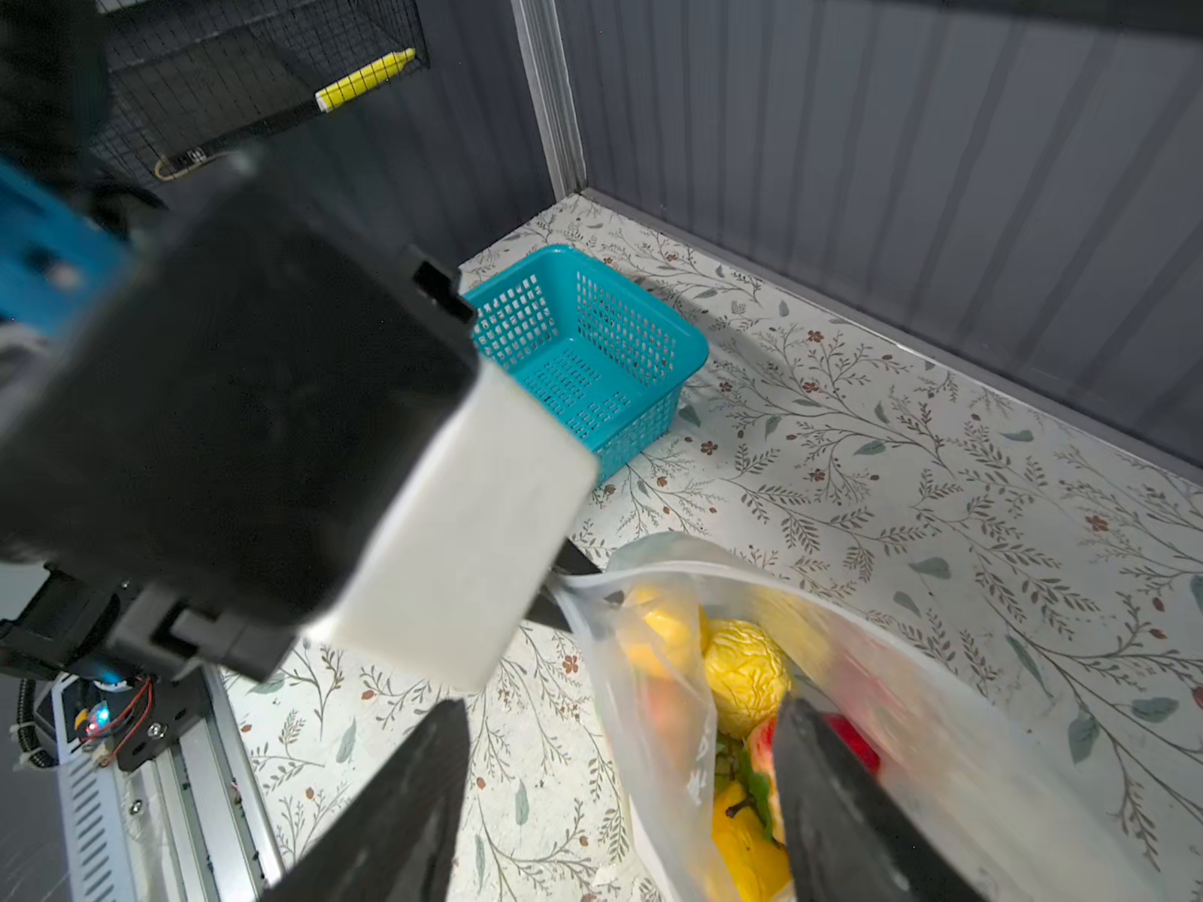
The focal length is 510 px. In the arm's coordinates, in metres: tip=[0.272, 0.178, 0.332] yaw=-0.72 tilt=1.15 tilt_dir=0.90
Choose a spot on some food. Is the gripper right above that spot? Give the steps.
Food: pixel (746, 665)
Spot straight below the gripper: (676, 836)
Error right in the picture ~ 0.052 m
Error up in the picture ~ 0.073 m
Picture right, in the arm's axes = (cos(yaw), sin(yaw)) = (cos(-0.72), sin(-0.72)) = (0.752, -0.659)
Picture up, in the arm's axes = (-sin(yaw), cos(yaw)) = (0.659, 0.752)
Move = error right * picture right + error up * picture up = 0.052 * (0.752, -0.659) + 0.073 * (0.659, 0.752) = (0.087, 0.021) m
New position = tip + move = (0.272, 0.178) + (0.087, 0.021) = (0.359, 0.199) m
Distance to move = sqrt(0.087**2 + 0.021**2) = 0.089 m
Lined up (within 0.02 m)? 0.089 >= 0.02, so no
